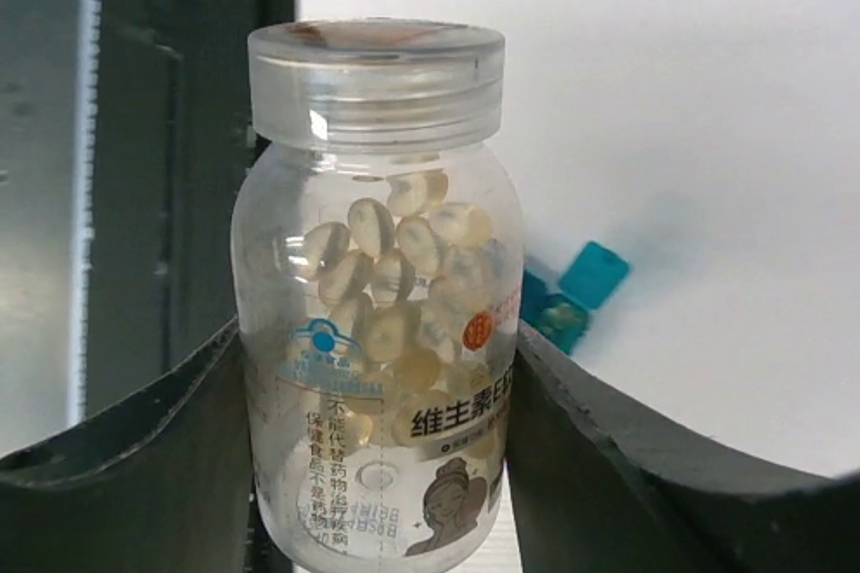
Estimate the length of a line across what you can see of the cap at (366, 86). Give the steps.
Actual size ~ 3.6 cm
Edge pixels: (251, 86), (500, 86)
Size in the image = 500 - 251 = 249 px
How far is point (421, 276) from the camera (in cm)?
9.9
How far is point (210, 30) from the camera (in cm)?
46.7
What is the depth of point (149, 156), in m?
0.46
